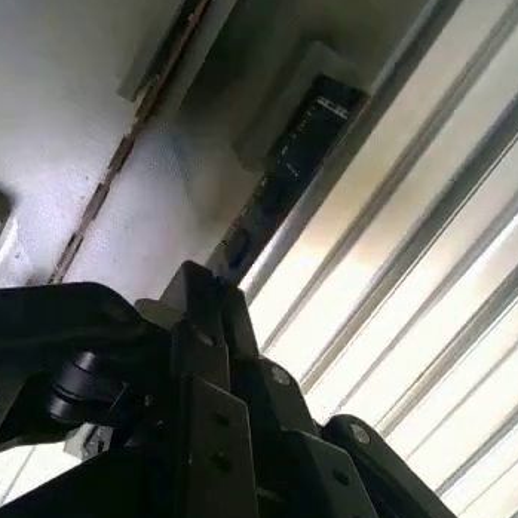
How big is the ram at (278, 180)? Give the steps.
True size ~ 5.5 cm
Edge pixels: (217, 271), (344, 83)
Size in the image = sqrt((344 - 217)**2 + (271 - 83)**2) = 227 px
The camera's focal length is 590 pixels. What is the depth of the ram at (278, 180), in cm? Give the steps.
Distance = focal length * true size / size in the image = 590 * 5.5 / 227 = 14.3 cm
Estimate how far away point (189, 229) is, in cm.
17.9
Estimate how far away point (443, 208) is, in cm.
18.6
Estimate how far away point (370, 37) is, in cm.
15.5
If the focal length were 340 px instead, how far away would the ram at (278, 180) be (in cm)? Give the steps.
Distance = focal length * true size / size in the image = 340 * 5.5 / 227 = 8.2 cm
